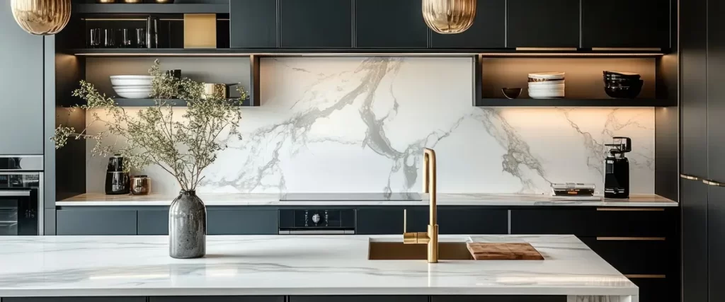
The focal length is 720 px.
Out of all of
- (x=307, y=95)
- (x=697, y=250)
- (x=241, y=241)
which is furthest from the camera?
(x=307, y=95)

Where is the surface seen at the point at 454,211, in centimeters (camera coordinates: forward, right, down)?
(410, 53, 34)

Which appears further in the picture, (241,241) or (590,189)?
(590,189)

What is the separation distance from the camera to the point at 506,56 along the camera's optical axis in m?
4.53

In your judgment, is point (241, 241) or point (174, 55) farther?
point (174, 55)

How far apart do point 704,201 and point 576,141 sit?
1057mm

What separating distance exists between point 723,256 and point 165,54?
10.6ft

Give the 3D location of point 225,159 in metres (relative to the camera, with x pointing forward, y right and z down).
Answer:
(4.63, -0.89, 0.06)

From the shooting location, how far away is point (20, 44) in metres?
4.09

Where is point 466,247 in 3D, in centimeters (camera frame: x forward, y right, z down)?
(270, 39, 36)

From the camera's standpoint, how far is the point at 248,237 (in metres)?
2.80

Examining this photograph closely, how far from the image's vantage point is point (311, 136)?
463cm

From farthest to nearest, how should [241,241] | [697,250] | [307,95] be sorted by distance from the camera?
[307,95], [697,250], [241,241]

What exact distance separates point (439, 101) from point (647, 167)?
141cm

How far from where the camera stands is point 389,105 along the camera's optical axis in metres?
4.61

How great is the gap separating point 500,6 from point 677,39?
1.04 metres

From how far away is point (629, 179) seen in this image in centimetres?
462

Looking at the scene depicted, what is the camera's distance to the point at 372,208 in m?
4.10

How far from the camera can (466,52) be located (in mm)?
4266

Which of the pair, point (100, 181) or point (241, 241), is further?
point (100, 181)

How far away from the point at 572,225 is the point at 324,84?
1754 mm

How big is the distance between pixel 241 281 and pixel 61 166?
8.55ft

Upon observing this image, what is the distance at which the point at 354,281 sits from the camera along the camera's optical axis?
80.4 inches
